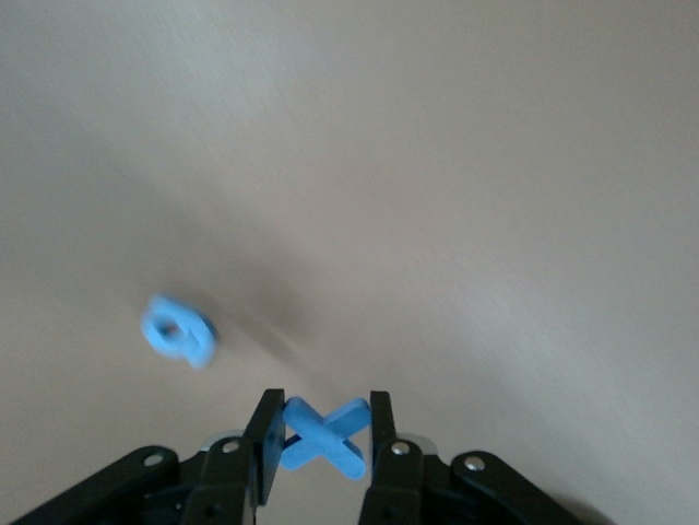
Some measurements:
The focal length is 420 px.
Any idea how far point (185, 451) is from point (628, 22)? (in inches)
12.3 in
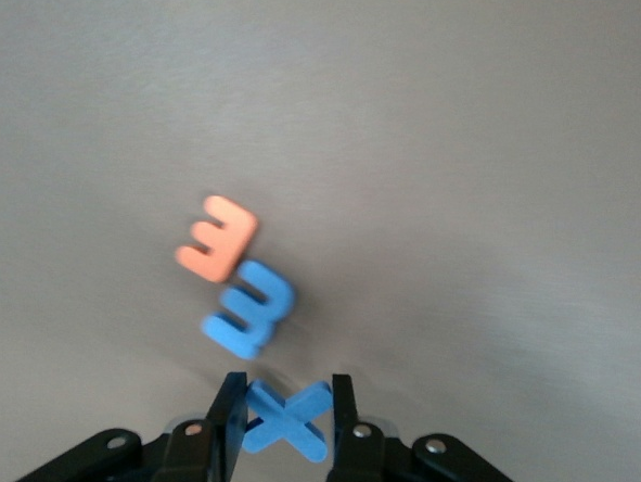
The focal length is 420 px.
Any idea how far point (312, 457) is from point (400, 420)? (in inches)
1.7 in
